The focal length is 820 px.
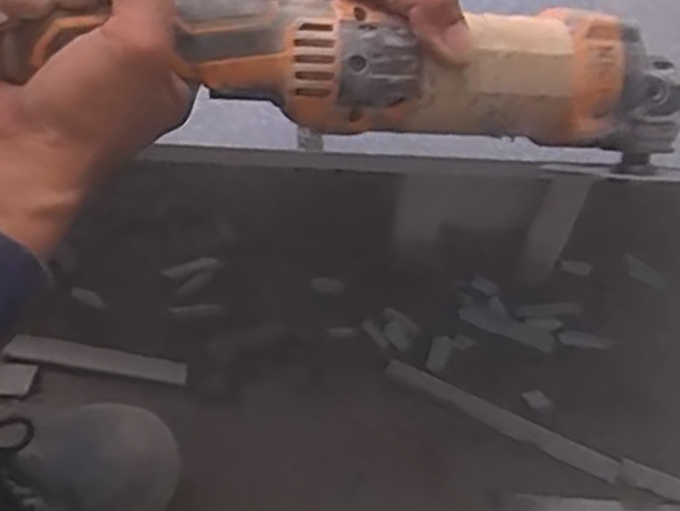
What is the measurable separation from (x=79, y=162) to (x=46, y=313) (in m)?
0.371

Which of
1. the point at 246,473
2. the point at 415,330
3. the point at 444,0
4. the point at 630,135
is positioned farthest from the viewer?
the point at 415,330

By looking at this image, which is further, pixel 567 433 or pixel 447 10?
pixel 567 433

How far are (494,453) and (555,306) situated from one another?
5.73 inches

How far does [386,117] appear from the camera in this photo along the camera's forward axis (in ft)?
1.368

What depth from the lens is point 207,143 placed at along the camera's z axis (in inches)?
21.27

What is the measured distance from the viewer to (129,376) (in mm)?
655

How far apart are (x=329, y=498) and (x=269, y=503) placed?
0.044 meters

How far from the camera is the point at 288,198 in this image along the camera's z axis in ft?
2.520

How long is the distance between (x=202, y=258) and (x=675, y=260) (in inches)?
16.42

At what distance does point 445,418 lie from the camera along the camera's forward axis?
0.636 metres

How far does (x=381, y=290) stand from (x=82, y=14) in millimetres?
395

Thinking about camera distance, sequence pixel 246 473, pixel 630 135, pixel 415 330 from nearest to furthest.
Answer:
1. pixel 630 135
2. pixel 246 473
3. pixel 415 330

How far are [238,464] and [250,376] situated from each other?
75 millimetres

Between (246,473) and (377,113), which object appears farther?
(246,473)

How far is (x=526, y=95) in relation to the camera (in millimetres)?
434

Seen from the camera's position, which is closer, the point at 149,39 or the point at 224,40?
the point at 149,39

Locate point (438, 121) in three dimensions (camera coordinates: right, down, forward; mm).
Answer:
(51, -70, 430)

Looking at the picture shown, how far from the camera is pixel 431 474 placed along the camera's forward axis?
61.3cm

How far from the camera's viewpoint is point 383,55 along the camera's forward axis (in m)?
0.397

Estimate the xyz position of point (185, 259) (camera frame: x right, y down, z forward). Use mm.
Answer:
(-139, 3, 735)

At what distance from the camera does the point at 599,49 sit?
0.428 m

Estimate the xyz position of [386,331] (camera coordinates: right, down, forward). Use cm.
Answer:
(3.8, 6.3, 68.1)
